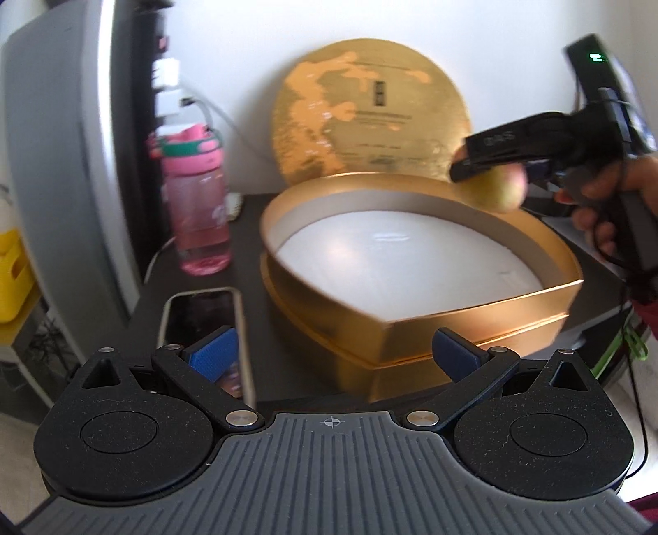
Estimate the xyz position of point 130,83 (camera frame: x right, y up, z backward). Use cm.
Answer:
(-32.0, 27.4, -33.8)

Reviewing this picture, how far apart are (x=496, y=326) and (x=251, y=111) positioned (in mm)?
532

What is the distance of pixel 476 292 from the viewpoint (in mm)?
330

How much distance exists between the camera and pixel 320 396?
0.743ft

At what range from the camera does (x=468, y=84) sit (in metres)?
0.566

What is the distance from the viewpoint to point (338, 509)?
37mm

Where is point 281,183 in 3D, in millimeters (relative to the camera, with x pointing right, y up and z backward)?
(-111, 154, -603)

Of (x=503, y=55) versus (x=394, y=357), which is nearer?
(x=394, y=357)

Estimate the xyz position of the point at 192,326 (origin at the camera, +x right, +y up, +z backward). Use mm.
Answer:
(-137, -63, -265)

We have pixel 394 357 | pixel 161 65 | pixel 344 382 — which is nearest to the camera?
pixel 394 357

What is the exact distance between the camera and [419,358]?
0.209 m

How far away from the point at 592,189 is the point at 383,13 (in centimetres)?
54.0

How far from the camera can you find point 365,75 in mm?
463

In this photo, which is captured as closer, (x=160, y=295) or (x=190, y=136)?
(x=190, y=136)

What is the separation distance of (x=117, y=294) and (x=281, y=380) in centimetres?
36.7

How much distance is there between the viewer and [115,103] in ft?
1.010

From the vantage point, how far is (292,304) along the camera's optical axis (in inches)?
9.30

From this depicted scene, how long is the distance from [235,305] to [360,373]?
0.150 meters

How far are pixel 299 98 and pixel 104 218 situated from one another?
1.202 feet

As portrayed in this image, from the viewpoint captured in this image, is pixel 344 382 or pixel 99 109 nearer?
pixel 344 382

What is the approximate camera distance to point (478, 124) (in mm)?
623

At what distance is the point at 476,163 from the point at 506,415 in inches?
7.68

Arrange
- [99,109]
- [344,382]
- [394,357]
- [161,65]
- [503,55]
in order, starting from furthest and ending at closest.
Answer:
[503,55]
[161,65]
[99,109]
[344,382]
[394,357]
